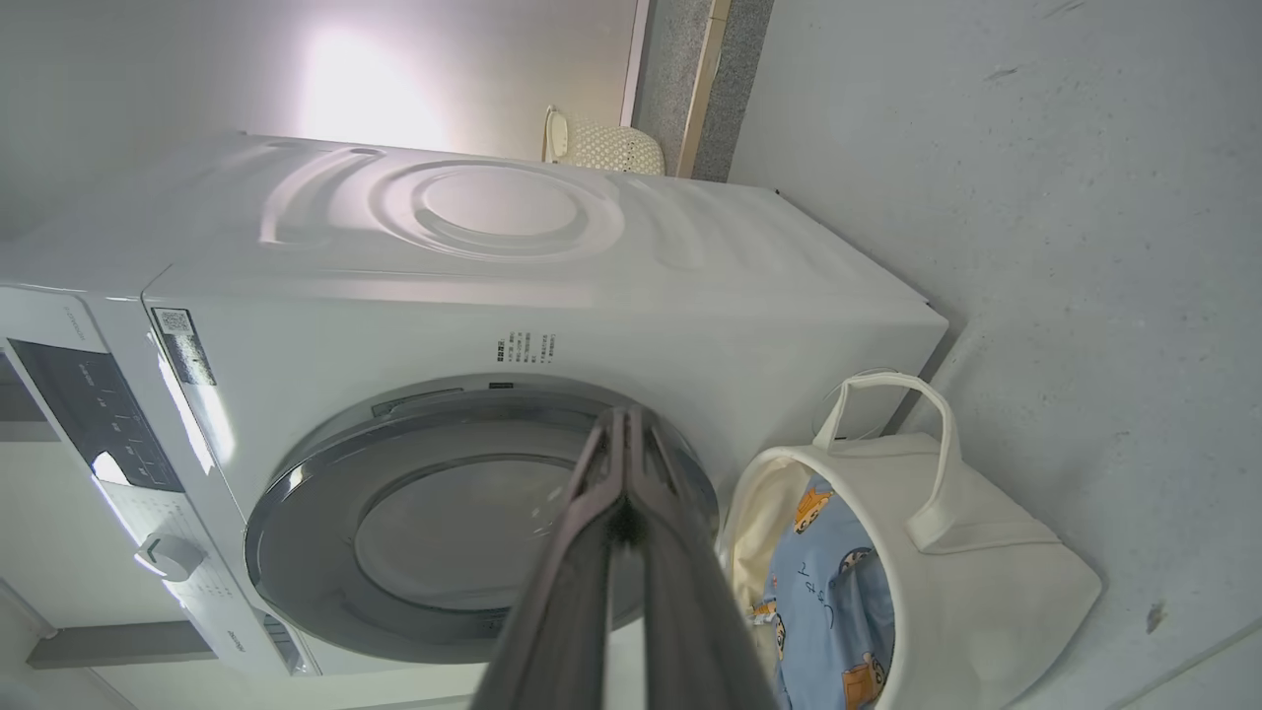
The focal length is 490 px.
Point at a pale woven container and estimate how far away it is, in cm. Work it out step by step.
Position in the image: (602, 149)
Edge pixels: (543, 133), (660, 148)
Size in pixels = √((660 − 543)² + (148 − 133)²) = 118 px
Real size ≈ 24.6 cm
Depth = focal length × real size ÷ size in pixels = 490 × 24.6 ÷ 118 = 102.2 cm
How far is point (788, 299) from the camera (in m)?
0.470
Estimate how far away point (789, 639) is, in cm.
40.6
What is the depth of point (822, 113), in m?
0.743
